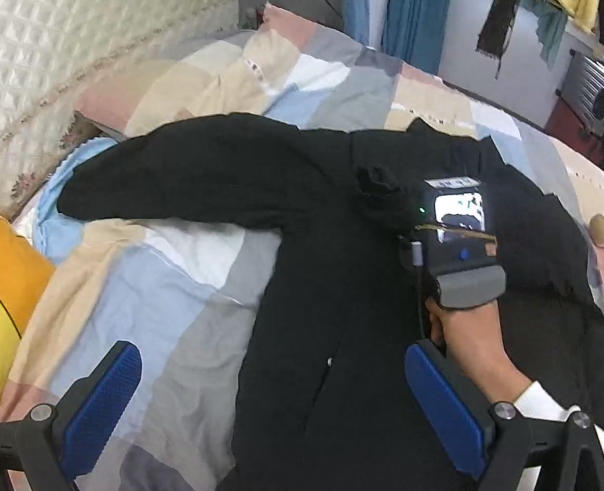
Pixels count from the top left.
Report the depth value at the large black jacket located at 330,303.
36.7 centimetres

Can you tell how far the point at 41,225 is from the camera?
44.9 centimetres

Which lies at a shorter distance from the camera: the point at 43,317 or the point at 425,194?
The point at 425,194

Estimate the distance from the camera to the point at 62,224.
45.9 centimetres

In this picture, how far from the camera is the point at 183,2?
69.5 centimetres

I need to know if the point at 127,304 is closer than 70 centimetres to the camera. Yes or no?
Yes

From this vantage point, how far off is the point at 167,164?
45.0 centimetres

